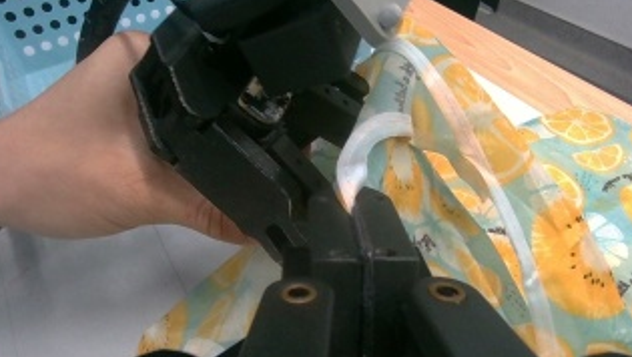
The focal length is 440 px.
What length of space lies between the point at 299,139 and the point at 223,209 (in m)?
0.066

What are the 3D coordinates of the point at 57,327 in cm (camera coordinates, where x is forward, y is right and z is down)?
(23.6, -14.5, 8.4)

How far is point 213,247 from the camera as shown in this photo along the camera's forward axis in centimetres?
27.1

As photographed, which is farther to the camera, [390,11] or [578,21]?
[578,21]

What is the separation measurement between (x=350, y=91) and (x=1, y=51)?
0.331 meters

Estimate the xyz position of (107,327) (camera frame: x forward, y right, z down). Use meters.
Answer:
(0.236, -0.116, 0.083)

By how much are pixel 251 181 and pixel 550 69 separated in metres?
0.401

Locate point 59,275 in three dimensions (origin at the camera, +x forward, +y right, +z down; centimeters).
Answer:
(25.9, -15.7, 5.9)

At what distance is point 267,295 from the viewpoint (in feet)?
0.229

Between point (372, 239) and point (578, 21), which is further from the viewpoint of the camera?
point (578, 21)

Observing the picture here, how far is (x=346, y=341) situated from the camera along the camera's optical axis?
0.078 metres

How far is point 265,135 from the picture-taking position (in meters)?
0.148

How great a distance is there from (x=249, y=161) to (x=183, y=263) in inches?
6.03

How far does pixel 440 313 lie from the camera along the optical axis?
0.066 m

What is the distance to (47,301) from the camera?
0.247 meters

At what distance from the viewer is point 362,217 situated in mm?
95

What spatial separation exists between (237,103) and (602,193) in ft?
0.851

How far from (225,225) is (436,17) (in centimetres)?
43.0

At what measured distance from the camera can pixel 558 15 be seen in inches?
63.19

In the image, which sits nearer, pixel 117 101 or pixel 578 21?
pixel 117 101

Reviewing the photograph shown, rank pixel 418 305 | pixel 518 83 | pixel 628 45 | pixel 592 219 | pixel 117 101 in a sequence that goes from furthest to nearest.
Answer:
pixel 628 45, pixel 518 83, pixel 592 219, pixel 117 101, pixel 418 305

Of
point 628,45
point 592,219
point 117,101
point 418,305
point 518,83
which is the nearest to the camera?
point 418,305

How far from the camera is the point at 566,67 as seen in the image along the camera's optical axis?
1.523 m
